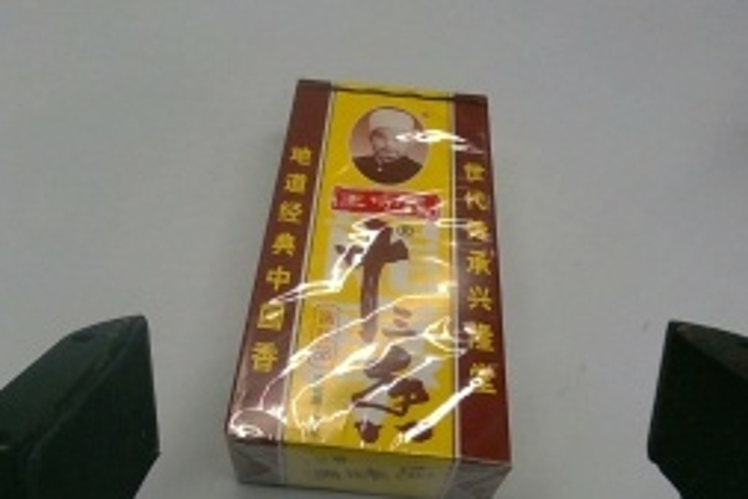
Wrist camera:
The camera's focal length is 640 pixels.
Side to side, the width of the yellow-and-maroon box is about 58 mm.
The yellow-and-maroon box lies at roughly 132 mm from the camera.
